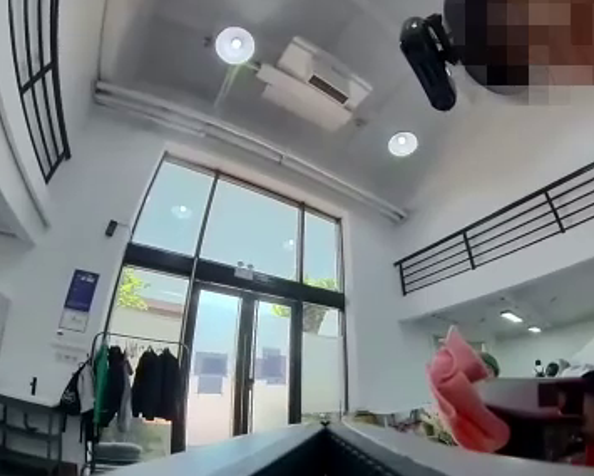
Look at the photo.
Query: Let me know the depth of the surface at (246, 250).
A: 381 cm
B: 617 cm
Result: A
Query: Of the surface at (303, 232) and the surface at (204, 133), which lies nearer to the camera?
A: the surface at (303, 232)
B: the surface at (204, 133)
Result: B
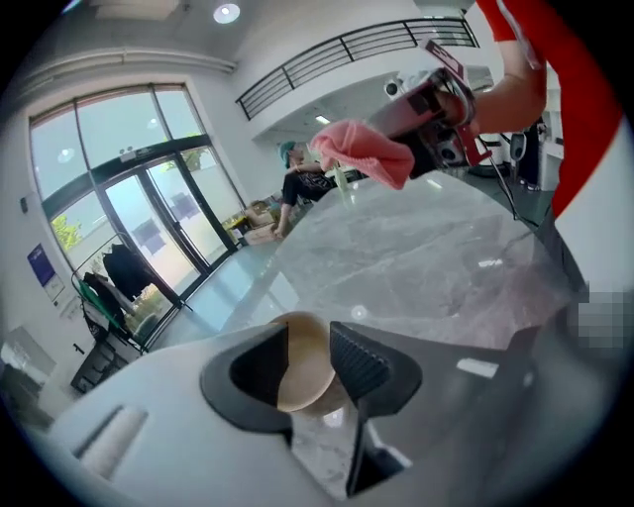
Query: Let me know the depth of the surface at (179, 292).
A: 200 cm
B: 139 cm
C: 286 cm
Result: A
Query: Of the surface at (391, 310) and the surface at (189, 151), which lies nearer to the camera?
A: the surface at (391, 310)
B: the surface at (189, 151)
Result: A
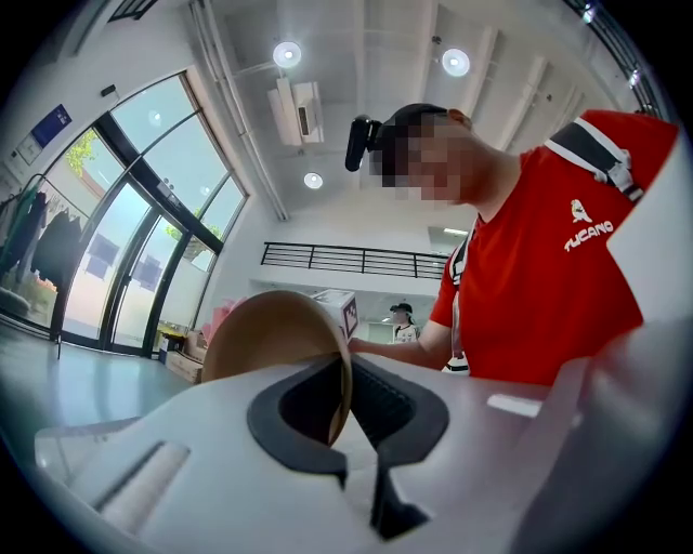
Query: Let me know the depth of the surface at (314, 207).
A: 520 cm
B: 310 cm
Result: A
